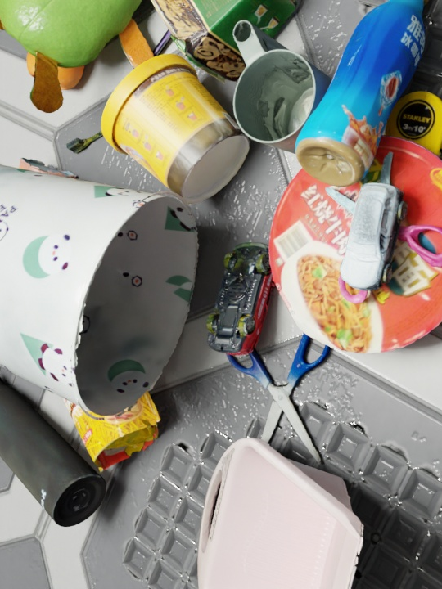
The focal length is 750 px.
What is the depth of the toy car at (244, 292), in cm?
76.3
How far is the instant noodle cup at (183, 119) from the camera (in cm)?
77.5
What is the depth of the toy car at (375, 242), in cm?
61.9
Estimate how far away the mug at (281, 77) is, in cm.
71.1
